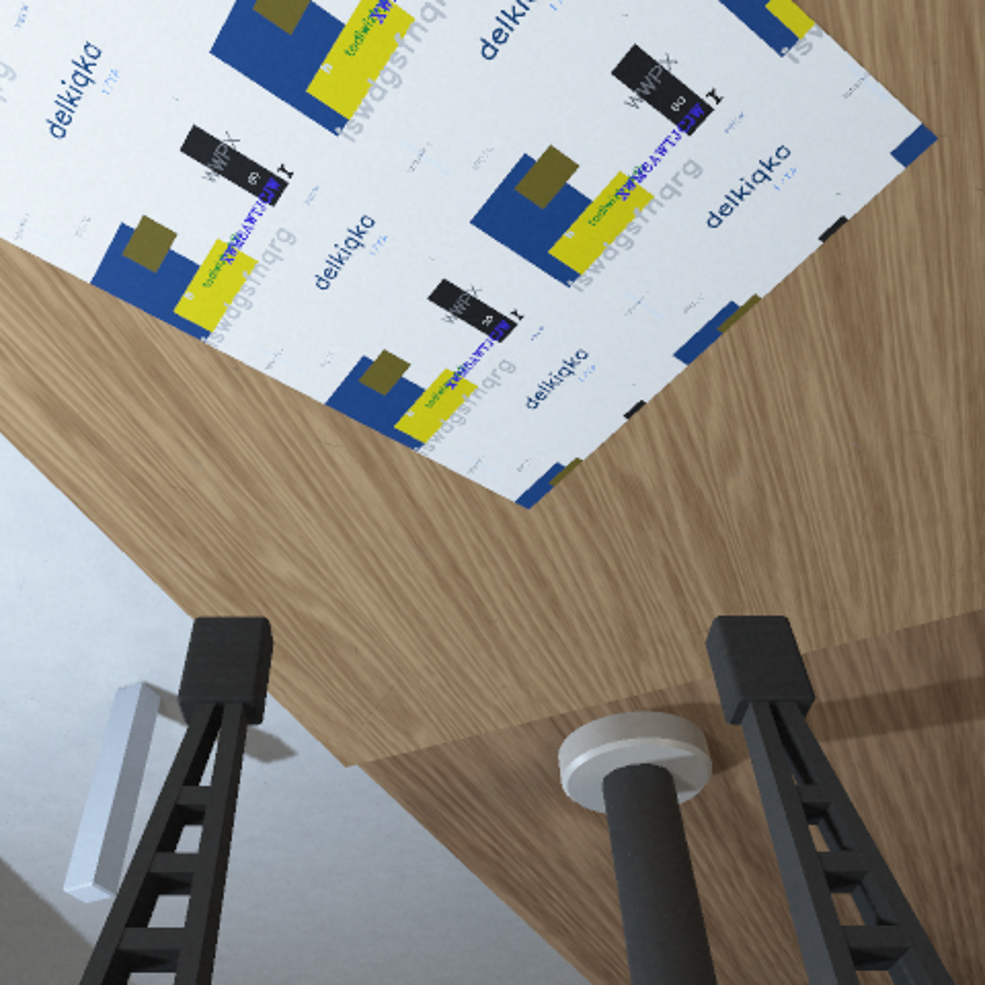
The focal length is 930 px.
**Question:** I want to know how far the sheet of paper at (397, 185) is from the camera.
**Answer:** 12 inches

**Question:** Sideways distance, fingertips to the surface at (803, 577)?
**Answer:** right: 7 inches

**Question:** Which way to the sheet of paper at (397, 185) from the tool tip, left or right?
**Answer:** left

